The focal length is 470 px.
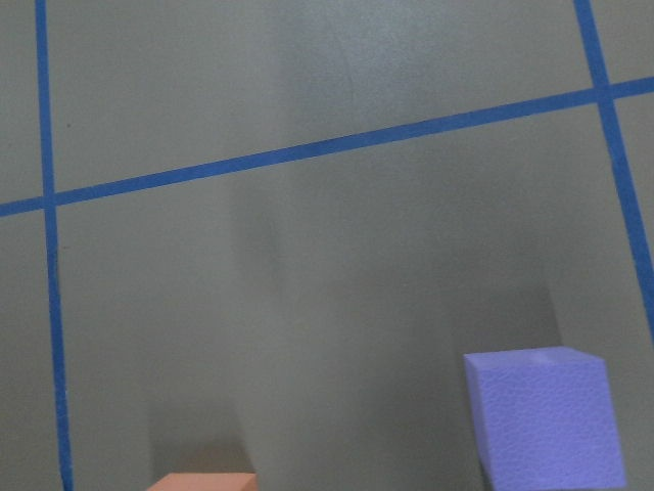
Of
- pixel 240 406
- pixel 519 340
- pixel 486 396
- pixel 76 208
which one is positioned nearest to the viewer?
pixel 486 396

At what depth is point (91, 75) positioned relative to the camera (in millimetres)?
368

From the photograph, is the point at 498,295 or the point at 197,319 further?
the point at 197,319

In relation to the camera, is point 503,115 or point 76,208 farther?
point 76,208

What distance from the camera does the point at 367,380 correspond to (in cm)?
30.6

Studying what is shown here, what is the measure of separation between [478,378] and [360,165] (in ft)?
0.52

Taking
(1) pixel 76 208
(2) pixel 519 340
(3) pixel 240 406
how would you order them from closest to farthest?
(2) pixel 519 340, (3) pixel 240 406, (1) pixel 76 208

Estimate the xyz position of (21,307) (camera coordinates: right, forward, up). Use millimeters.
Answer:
(-232, 358, -48)

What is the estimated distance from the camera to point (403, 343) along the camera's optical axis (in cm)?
30.4

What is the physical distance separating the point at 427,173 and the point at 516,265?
82mm

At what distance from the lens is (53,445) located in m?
0.34

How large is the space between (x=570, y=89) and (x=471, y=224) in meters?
0.11

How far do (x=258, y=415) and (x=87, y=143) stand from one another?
241mm

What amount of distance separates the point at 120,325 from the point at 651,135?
377 millimetres

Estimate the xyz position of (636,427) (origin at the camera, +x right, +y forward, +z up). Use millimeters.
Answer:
(182, 276, -108)

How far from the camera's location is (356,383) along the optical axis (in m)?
0.31

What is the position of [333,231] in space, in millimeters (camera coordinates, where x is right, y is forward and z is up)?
(4, 320, 8)

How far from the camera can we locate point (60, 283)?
1.160 ft

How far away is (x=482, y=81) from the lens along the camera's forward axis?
31.3 centimetres

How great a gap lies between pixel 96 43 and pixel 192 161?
0.429 ft

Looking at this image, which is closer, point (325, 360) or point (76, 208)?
point (325, 360)

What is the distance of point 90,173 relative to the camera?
35.9 cm

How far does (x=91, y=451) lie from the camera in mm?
335
